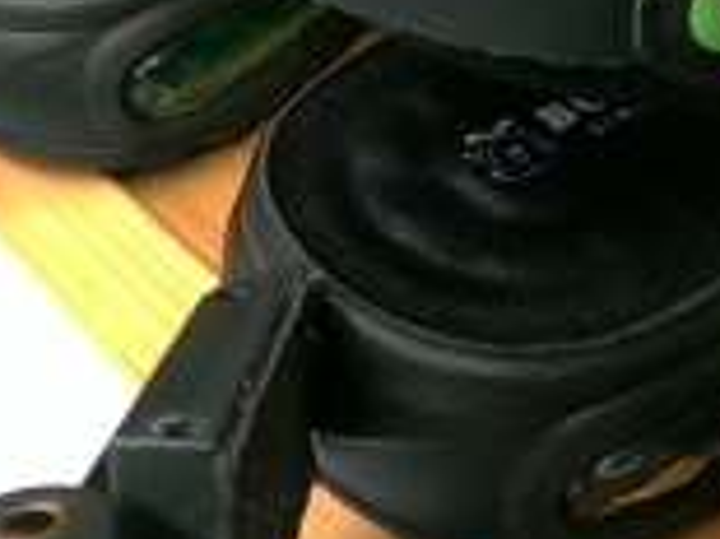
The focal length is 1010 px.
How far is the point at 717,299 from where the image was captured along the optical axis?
0.301 ft

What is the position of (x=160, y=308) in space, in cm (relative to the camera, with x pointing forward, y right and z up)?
(15.2, -2.9, -0.6)

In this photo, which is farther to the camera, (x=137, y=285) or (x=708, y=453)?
(x=137, y=285)

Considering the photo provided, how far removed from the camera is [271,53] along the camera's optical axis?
6.75 inches

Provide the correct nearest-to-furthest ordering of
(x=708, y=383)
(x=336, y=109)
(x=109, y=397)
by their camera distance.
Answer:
1. (x=708, y=383)
2. (x=336, y=109)
3. (x=109, y=397)

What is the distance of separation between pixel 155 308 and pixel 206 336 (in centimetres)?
7.0

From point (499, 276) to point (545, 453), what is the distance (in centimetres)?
2.0

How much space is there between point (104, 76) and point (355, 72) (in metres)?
0.04

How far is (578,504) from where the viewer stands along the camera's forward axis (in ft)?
0.36

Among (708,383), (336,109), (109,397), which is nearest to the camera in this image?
(708,383)

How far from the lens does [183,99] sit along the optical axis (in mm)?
164

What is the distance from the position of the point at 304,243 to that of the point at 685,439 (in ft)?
0.14

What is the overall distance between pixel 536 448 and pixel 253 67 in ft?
0.30

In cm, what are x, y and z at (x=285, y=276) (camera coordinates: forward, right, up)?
(9.5, -0.7, -0.1)

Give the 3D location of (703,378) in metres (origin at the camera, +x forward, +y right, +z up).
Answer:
(0.092, 0.032, -0.010)

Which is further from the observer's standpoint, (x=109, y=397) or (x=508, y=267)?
(x=109, y=397)

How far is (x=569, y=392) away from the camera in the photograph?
103 mm

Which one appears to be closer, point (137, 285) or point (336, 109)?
point (336, 109)

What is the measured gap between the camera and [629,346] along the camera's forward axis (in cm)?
10.2

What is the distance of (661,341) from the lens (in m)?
0.09

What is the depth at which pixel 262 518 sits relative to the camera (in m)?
0.08

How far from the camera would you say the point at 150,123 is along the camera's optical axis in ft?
0.54
